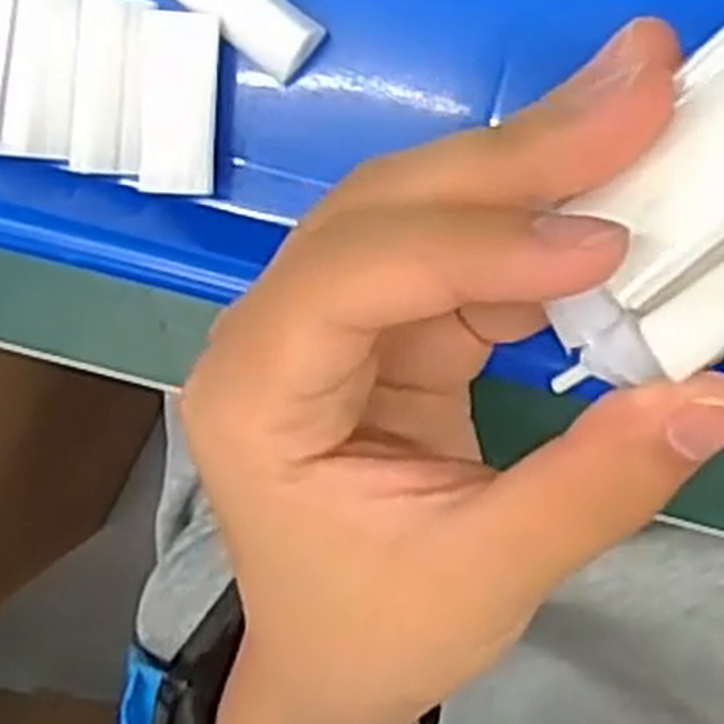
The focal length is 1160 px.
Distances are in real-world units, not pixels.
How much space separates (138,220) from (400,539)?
0.142 meters

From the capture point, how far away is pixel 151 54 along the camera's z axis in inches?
11.36

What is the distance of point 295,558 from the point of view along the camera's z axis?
203 mm

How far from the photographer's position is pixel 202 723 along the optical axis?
259mm

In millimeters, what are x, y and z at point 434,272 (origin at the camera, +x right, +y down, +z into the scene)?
(10, -12, 156)

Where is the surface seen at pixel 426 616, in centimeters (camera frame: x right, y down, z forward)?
(1.2, 4.2, 20.8)

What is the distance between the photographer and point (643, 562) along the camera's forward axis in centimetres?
41.6

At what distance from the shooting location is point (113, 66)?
11.46 inches

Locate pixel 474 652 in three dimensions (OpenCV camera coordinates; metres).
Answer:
(0.020, 0.049, 0.212)

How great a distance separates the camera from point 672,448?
174mm

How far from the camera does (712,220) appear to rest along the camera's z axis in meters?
0.162

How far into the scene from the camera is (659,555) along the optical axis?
1.352 ft

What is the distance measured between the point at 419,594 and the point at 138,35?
16.1 cm

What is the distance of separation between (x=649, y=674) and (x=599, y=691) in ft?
0.115

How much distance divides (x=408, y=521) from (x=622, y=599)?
0.233 meters

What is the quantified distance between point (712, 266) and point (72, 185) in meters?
0.195

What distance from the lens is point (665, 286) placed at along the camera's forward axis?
16.5cm

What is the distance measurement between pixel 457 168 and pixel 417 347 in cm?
6.0
